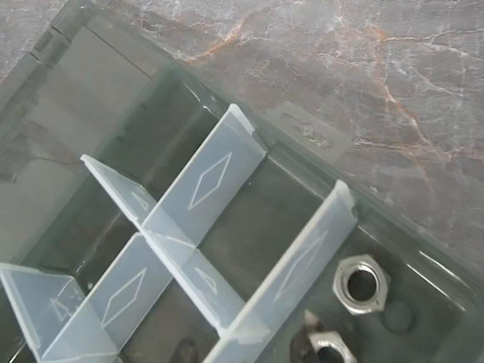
Planning a pinch grasp: is the silver nut near column 360, row 265 narrower than the 1 cm finger gap?
A. No B. Yes
Answer: A
What distance separates the silver nut near column 360, row 265 from the camera?
A. 17.7 cm B. 12.5 cm
Answer: A
